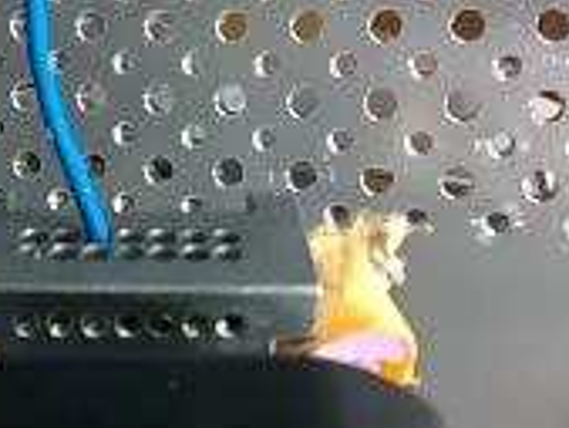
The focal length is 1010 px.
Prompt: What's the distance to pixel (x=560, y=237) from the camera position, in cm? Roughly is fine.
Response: roughly 27 centimeters

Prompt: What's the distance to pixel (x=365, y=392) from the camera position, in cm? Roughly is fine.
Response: roughly 9 centimeters

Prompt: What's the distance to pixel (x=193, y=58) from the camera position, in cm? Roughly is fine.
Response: roughly 28 centimeters

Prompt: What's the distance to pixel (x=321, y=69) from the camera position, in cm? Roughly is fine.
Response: roughly 27 centimeters

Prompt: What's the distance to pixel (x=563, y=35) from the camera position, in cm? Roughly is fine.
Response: roughly 27 centimeters

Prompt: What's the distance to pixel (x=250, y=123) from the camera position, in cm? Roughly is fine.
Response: roughly 28 centimeters

